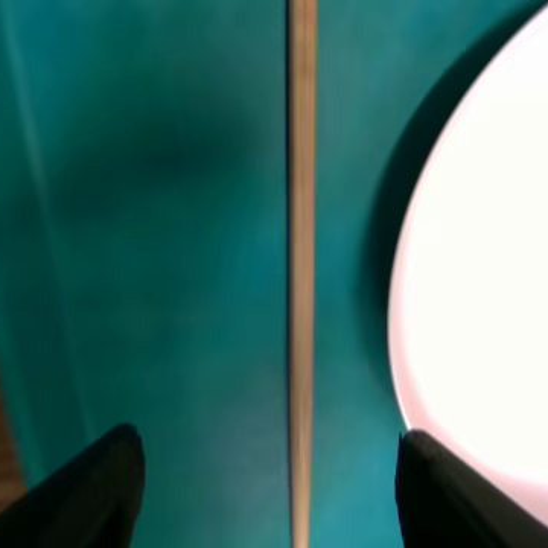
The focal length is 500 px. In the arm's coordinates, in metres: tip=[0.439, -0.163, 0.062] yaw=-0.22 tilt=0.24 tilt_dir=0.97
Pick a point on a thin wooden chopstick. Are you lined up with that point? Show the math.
Thin wooden chopstick: at (303, 32)
Spot straight below the gripper: (251, 340)
Gap right in the picture ≈ 0.014 m
Gap up in the picture ≈ 0.087 m
Picture right, in the arm's axes = (cos(yaw), sin(yaw)) = (cos(-0.22), sin(-0.22)) = (0.976, -0.218)
Picture up, in the arm's axes = (-sin(yaw), cos(yaw)) = (0.218, 0.976)
Move = gap right × picture right + gap up × picture up = 0.014 × (0.976, -0.218) + 0.087 × (0.218, 0.976) = (0.033, 0.082) m
Goal = tip + move = (0.439, -0.163) + (0.033, 0.082) = (0.472, -0.081) m
Distance to move = √(0.033² + 0.082²) = 0.088 m
Lined up (within 0.02 m)? 0.088 ≥ 0.02, so no
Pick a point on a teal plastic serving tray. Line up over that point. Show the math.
Teal plastic serving tray: at (110, 113)
Spot straight below the gripper: (251, 340)
Gap right in the picture ≈ -0.037 m
Gap up in the picture ≈ 0.066 m
Picture right, in the arm's axes = (cos(yaw), sin(yaw)) = (cos(-0.22), sin(-0.22)) = (0.976, -0.218)
Picture up, in the arm's axes = (-sin(yaw), cos(yaw)) = (0.218, 0.976)
Move = gap right × picture right + gap up × picture up = -0.037 × (0.976, -0.218) + 0.066 × (0.218, 0.976) = (-0.022, 0.072) m
Goal = tip + move = (0.439, -0.163) + (-0.022, 0.072) = (0.417, -0.091) m
Distance to move = √((-0.022)² + 0.072²) = 0.075 m
Lined up already (within 0.02 m)? 0.075 ≥ 0.02, so no
